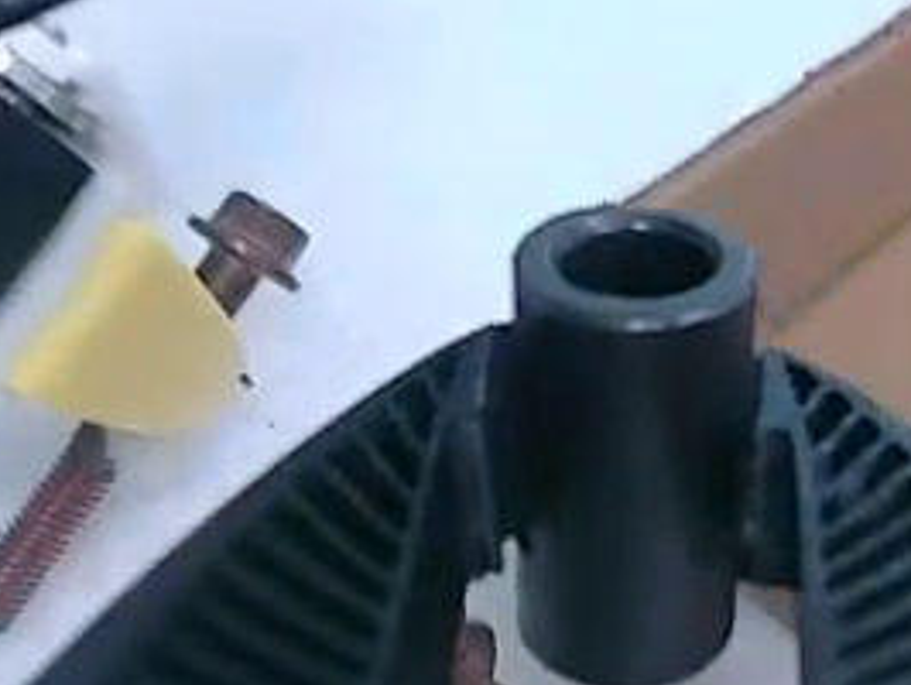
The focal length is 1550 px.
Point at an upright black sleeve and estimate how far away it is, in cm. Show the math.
Pixel: (631, 494)
Endpoints: (482, 439), (752, 458)
Size in pixels = sqrt((752 - 482)**2 + (458 - 439)**2) = 271 px
Real size ~ 2.1 cm
Distance from the camera = focal length * real size / size in pixels = 1550 * 2.1 / 271 = 12.0 cm
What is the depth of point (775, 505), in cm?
11.6
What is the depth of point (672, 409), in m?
0.115
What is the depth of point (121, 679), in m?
0.088
